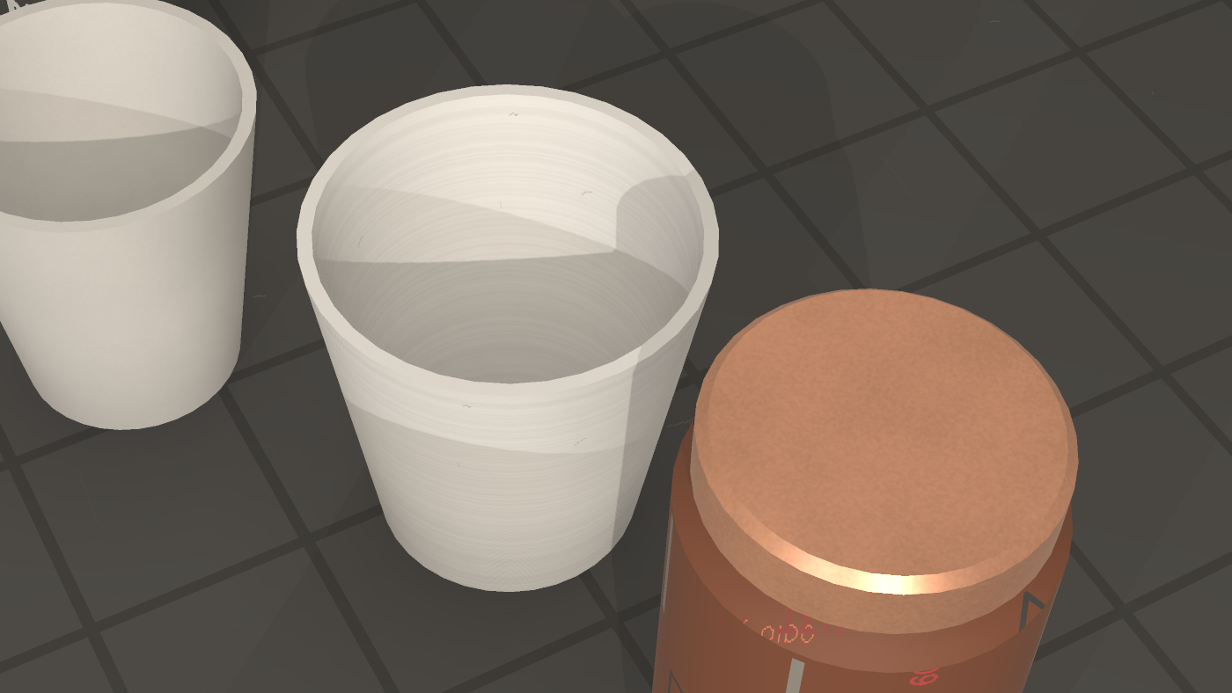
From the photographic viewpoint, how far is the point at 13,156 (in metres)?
0.500

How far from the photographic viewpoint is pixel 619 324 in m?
0.492

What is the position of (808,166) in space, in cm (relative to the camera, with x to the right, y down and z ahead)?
(5.0, -4.7, 57.4)

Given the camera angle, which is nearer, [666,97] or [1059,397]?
[1059,397]

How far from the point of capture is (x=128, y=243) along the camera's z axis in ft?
1.478

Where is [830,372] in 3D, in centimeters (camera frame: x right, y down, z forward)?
(3.4, 0.4, 35.4)

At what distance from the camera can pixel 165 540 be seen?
1.614 feet

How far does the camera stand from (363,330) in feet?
1.558

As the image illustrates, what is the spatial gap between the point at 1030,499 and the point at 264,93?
0.999ft

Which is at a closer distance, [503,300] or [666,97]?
[503,300]

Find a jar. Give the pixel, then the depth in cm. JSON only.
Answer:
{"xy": [866, 506], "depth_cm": 33.7}

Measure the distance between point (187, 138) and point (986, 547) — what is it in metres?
0.246

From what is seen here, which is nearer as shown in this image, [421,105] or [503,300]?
[421,105]

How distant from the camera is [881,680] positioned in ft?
1.126

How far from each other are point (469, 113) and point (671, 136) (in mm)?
122

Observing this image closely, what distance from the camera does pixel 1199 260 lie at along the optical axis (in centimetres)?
55.8

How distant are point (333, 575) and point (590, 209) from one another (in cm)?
9.9

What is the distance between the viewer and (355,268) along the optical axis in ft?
1.529
